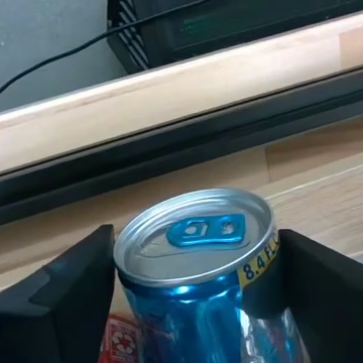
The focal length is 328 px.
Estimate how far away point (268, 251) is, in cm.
8.8
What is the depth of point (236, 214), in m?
0.10
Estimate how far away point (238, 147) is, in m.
0.15
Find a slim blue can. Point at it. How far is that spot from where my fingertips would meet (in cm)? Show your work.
Where the fingertips would meet: at (197, 242), depth ~ 11.0 cm
Slim blue can: at (194, 272), depth ~ 8.3 cm
Forward = object depth - fingertip depth = 8.3 - 11.0 = -2.7 cm
Right of the fingertips ~ -0.3 cm
Down from the fingertips ~ 0.3 cm
Total distance = sqrt(forward**2 + right**2 + down**2) = sqrt((-2.7)**2 + (-0.3)**2 + 0.3**2) = 2.7 cm
